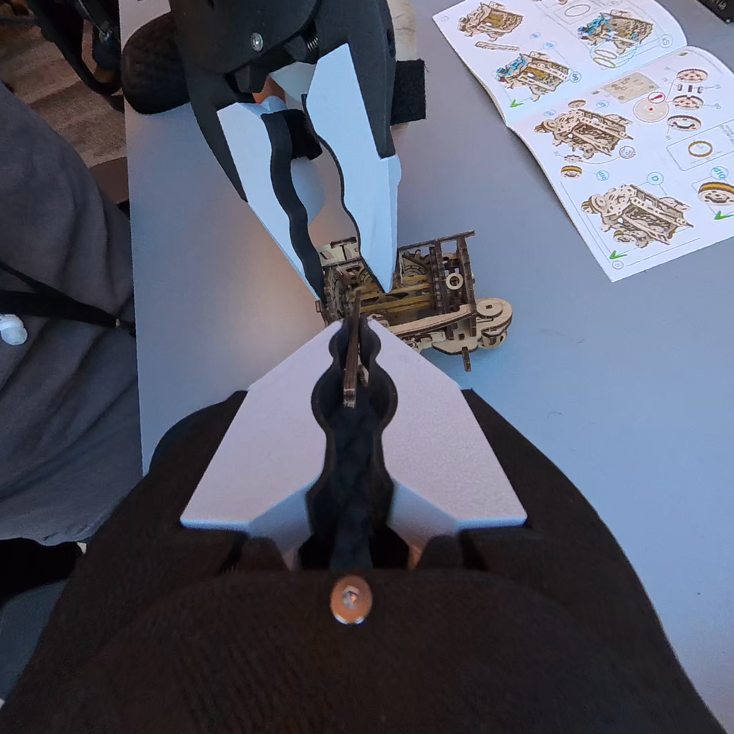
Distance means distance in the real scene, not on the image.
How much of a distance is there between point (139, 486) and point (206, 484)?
0.013m

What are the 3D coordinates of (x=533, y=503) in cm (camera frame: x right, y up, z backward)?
(3.1, -2.5, -6.9)

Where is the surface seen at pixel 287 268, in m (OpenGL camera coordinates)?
(-0.065, 0.081, -0.284)

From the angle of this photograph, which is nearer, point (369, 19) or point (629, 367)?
point (369, 19)

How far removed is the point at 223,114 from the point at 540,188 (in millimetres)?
220

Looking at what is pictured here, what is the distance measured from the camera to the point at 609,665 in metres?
0.047

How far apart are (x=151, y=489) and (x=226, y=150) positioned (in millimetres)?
165

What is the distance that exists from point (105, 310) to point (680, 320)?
0.415m

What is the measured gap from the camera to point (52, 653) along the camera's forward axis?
4.9 centimetres

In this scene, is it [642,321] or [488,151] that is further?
[488,151]

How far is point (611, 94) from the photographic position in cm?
26.3

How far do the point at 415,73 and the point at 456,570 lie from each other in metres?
0.177

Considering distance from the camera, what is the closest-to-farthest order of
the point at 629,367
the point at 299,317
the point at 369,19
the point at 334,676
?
the point at 334,676
the point at 369,19
the point at 629,367
the point at 299,317

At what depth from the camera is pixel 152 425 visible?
270 millimetres

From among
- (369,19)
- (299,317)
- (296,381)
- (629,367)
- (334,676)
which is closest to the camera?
(334,676)

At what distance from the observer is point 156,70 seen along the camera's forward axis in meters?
0.350

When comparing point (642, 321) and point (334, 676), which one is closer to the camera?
point (334, 676)

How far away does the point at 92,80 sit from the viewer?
3.230 feet

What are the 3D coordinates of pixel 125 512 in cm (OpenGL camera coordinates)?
(-4.5, -2.7, -6.6)

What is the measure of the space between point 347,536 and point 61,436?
9.49 inches

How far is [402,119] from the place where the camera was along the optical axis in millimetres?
152

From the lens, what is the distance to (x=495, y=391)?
23.2 centimetres

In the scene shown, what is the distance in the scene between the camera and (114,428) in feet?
1.047
